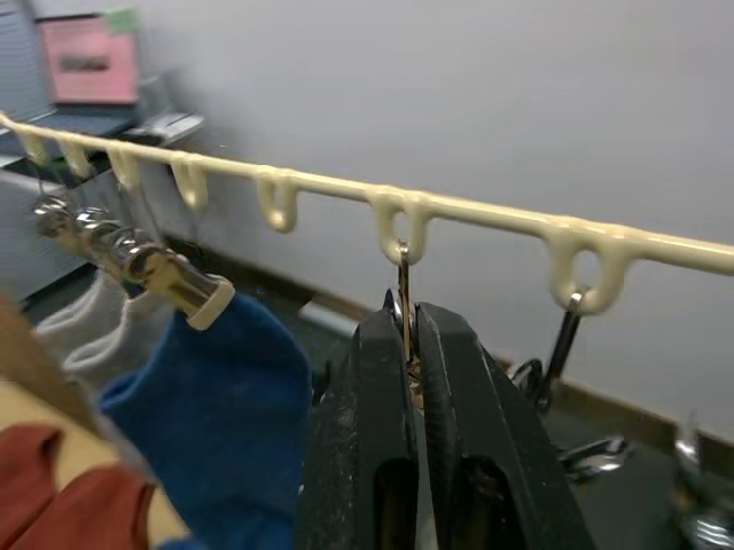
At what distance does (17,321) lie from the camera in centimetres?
43.0

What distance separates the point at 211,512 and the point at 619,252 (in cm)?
23.9

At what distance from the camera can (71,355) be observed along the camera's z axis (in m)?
0.228

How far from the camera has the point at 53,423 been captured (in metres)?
0.376

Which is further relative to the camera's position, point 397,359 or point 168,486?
point 168,486

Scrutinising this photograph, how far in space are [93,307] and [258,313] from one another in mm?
101

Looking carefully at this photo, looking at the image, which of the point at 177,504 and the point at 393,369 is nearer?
the point at 393,369

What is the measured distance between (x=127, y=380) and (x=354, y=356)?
0.164 meters

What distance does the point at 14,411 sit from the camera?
387 mm

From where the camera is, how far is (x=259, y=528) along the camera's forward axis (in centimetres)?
25.2

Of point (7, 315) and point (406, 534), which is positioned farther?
point (7, 315)

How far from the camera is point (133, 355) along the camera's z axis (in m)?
0.213

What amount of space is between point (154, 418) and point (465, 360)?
0.176 meters

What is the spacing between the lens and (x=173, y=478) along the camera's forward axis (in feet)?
0.703

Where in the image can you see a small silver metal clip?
[403,299]

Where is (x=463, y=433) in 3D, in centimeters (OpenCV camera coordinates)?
(1.3, 2.3, 6.2)

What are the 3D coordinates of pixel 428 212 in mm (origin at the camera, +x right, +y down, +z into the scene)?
(14, -14, 106)

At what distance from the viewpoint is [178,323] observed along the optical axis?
184 millimetres
